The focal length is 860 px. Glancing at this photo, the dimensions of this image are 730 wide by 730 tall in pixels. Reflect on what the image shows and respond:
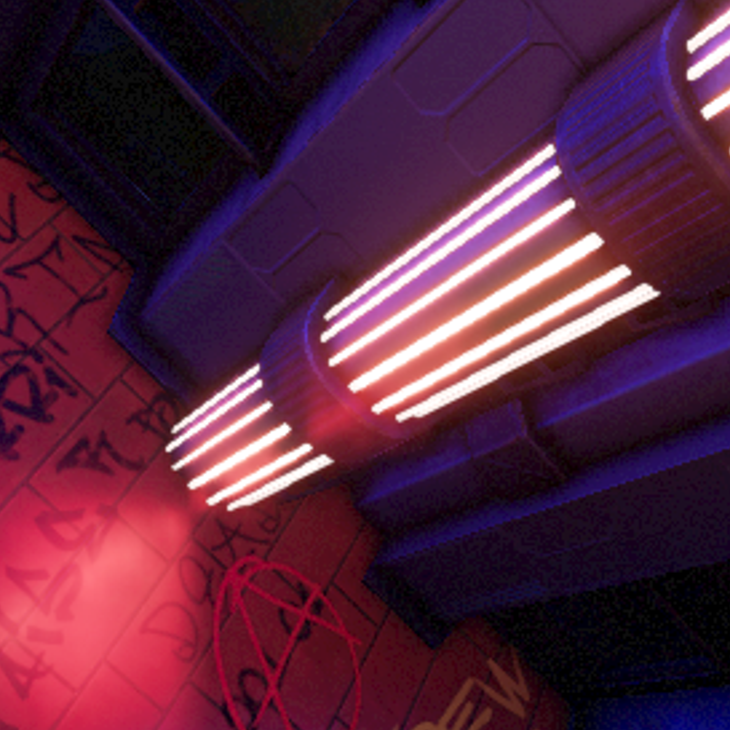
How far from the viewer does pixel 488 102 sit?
387 cm

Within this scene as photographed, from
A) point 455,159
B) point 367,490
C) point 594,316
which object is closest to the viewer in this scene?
point 594,316

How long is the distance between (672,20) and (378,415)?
196 cm

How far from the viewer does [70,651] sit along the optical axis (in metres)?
4.38

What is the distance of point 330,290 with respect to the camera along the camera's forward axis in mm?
4515

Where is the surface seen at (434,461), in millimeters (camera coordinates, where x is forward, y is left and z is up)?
(5685, -415, -649)

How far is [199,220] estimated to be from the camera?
5.49m

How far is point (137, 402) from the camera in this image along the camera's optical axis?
536 centimetres

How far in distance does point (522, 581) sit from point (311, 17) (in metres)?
3.45

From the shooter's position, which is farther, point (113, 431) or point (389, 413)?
point (113, 431)

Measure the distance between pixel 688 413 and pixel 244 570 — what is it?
2.64m

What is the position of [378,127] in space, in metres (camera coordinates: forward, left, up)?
(4.09, -0.02, 1.01)

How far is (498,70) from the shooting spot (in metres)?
3.78

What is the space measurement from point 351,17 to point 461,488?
9.16 ft

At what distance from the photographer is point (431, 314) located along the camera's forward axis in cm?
389

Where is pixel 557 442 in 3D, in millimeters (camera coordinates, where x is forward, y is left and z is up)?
(5151, -1043, -478)

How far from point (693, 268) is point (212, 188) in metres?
2.94

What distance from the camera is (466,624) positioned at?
254 inches

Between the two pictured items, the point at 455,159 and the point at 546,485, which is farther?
the point at 546,485

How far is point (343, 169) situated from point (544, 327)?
4.05 ft

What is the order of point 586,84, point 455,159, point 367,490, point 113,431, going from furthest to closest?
point 367,490, point 113,431, point 455,159, point 586,84

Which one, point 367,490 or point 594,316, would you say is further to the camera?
point 367,490

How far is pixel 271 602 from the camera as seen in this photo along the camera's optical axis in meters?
5.40
